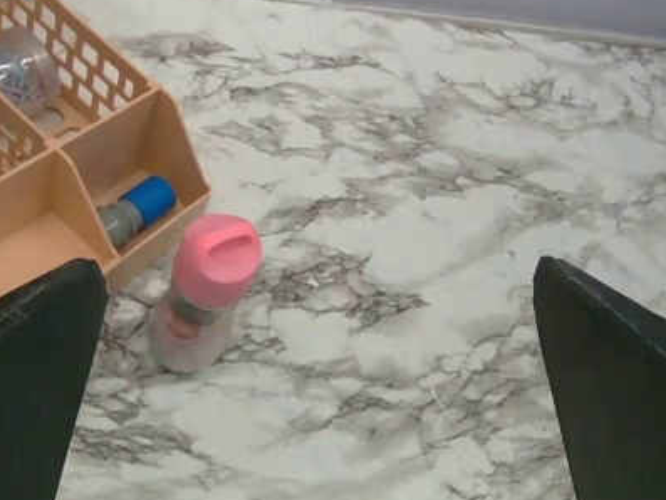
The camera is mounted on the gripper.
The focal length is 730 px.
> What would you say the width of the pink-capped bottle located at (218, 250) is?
36 mm.
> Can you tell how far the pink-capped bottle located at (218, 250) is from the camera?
364 mm.
